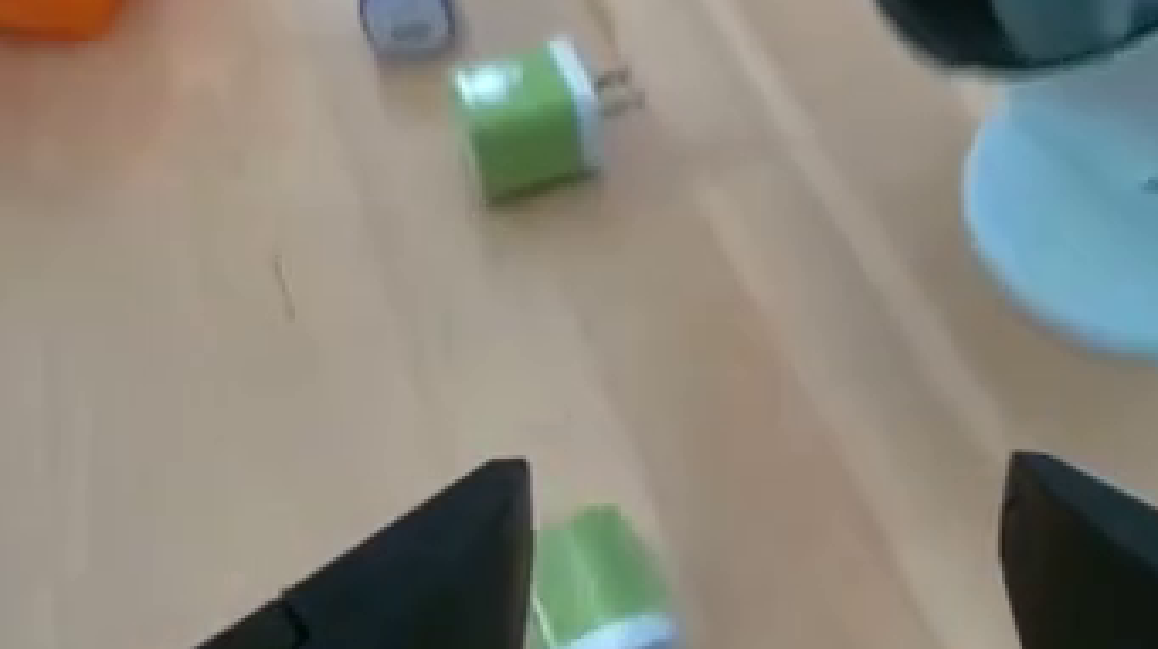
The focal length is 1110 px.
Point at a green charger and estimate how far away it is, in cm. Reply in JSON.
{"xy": [531, 100], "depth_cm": 31.3}
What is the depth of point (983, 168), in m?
0.328
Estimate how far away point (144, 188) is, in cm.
33.8
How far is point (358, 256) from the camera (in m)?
0.321
